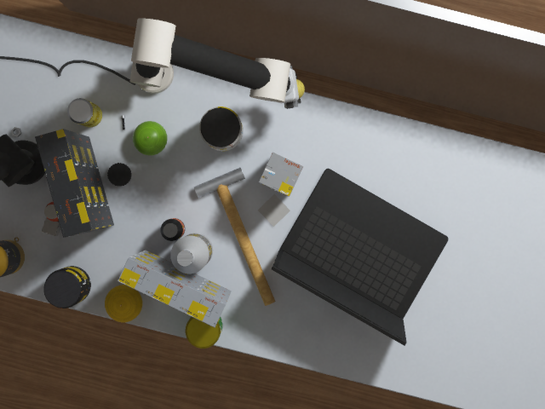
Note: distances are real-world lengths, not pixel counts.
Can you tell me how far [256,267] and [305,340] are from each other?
0.19 meters

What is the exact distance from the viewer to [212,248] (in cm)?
238.6

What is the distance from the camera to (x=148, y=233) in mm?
2405

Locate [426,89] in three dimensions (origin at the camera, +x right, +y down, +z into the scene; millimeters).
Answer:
(425, -317, 3040)

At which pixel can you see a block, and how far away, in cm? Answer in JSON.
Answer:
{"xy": [51, 227], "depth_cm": 237.3}

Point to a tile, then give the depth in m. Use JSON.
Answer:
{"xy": [273, 210], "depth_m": 2.402}

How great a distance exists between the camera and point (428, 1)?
3317 millimetres

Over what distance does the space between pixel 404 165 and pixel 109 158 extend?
2.116 feet

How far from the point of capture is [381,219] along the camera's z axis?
239.3 cm

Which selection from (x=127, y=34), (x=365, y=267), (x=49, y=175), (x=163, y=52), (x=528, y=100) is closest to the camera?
(x=163, y=52)

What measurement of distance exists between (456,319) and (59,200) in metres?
0.91

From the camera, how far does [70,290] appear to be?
2.28 metres

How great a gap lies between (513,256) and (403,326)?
0.983 ft

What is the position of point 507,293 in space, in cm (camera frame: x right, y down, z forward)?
(51.4, 19.5, 240.6)

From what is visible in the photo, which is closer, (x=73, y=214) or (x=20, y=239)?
(x=73, y=214)

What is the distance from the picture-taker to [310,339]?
2407 mm

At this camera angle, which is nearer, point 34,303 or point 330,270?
point 330,270

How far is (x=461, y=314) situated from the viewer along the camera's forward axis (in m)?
2.41

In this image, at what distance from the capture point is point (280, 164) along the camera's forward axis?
2.20 m
